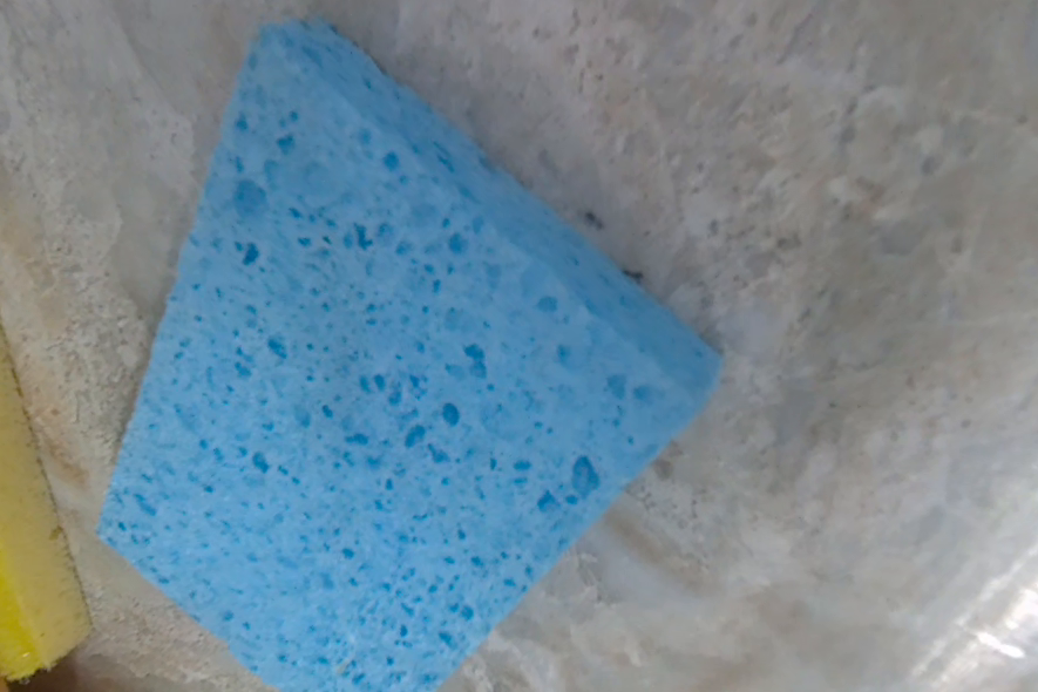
| camera depth of the blue sponge | 12.3 cm |
| the blue sponge grasp width | 7.5 cm |
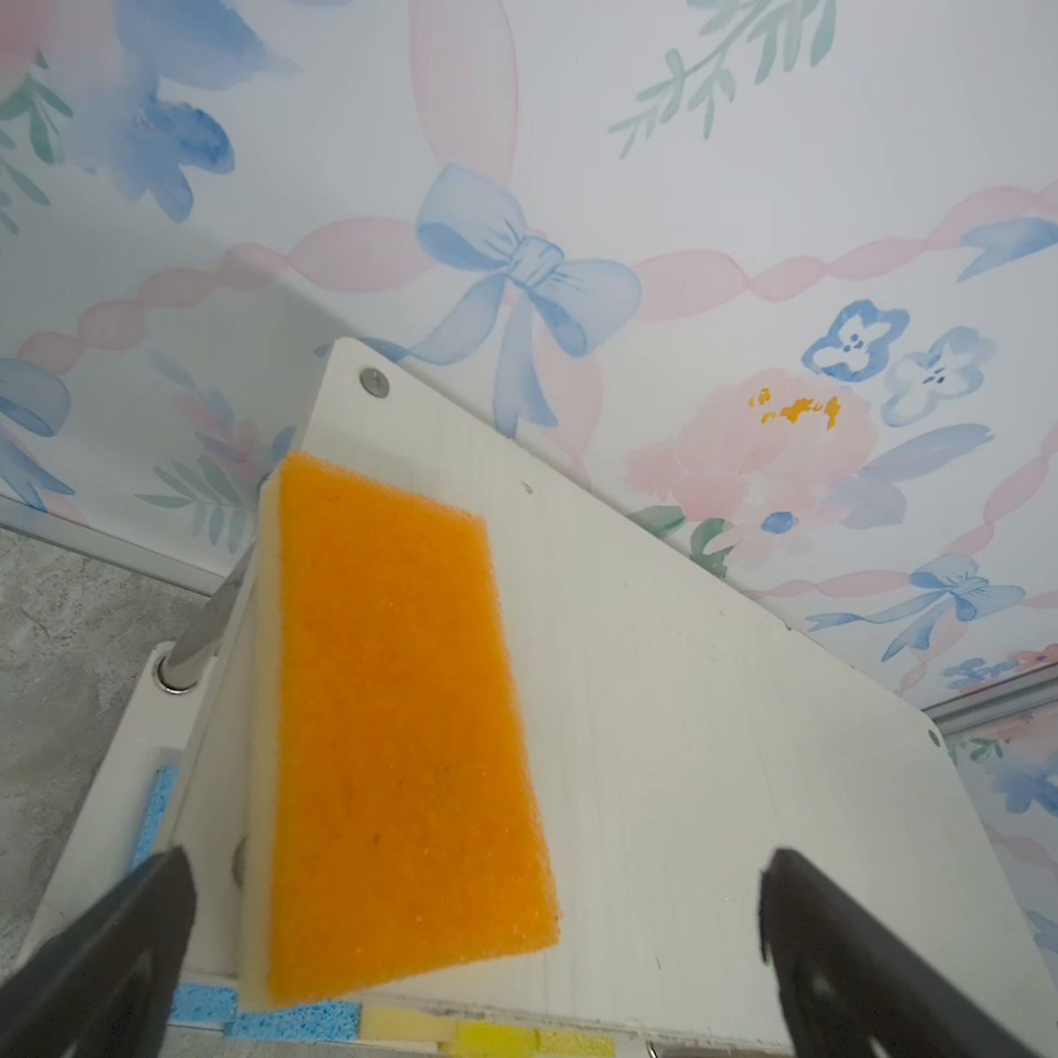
| camera depth of the orange sponge | 14.1 cm |
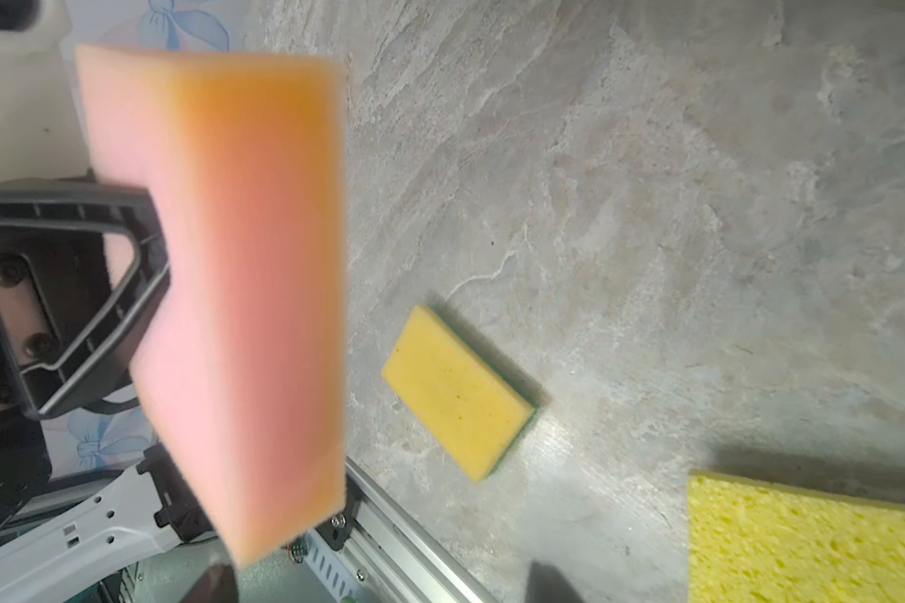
| camera depth of the tan-yellow sponge | 37.0 cm |
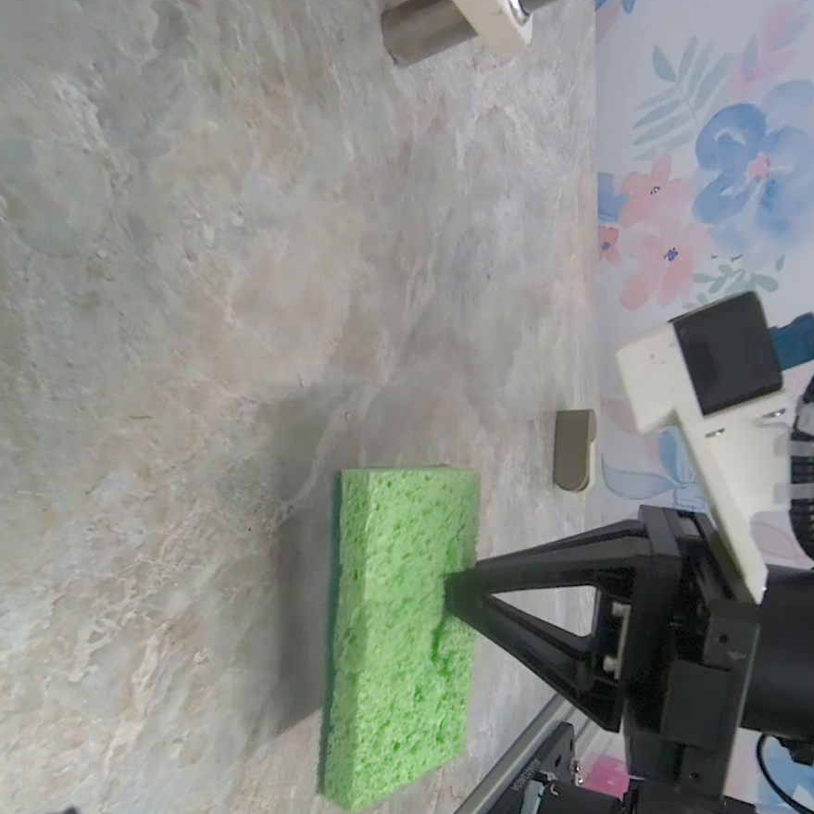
| camera depth of the green sponge | 23.2 cm |
